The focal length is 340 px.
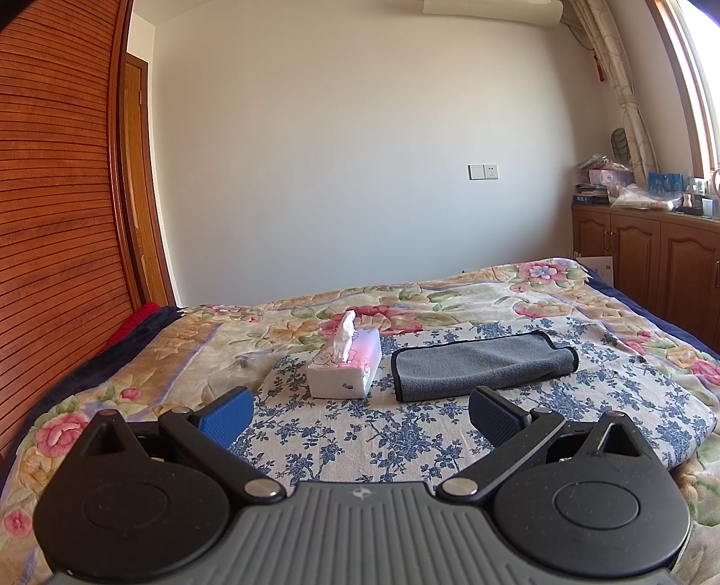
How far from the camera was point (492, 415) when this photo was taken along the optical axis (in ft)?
0.39

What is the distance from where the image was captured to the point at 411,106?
1.55 m

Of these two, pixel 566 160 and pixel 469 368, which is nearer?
pixel 469 368

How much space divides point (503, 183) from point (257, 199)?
4.499ft

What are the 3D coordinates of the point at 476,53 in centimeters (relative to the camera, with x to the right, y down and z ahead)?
(65.1, -148.4, 142.0)

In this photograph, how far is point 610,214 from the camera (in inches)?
51.61

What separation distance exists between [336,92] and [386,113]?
0.30m

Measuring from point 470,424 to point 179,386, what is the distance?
550 mm

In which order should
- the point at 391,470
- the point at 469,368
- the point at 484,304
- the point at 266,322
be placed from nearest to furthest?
the point at 391,470 < the point at 469,368 < the point at 484,304 < the point at 266,322

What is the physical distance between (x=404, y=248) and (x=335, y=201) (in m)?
0.45

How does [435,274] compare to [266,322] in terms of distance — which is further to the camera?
[435,274]

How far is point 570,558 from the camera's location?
3.3 cm

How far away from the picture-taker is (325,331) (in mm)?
863

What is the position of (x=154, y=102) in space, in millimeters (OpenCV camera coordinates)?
(-1320, -1317, 1493)

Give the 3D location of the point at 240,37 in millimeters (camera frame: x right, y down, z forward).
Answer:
(-733, -1631, 1382)

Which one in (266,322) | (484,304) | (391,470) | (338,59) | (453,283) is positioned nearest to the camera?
(391,470)

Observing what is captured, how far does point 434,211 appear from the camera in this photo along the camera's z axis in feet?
5.68

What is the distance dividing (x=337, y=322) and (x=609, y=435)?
0.85 metres

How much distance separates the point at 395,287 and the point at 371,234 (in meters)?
0.76

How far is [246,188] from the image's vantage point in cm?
169.7

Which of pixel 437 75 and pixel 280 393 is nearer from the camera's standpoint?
pixel 280 393

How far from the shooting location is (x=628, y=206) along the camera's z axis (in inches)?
45.57

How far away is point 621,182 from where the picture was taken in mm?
1304
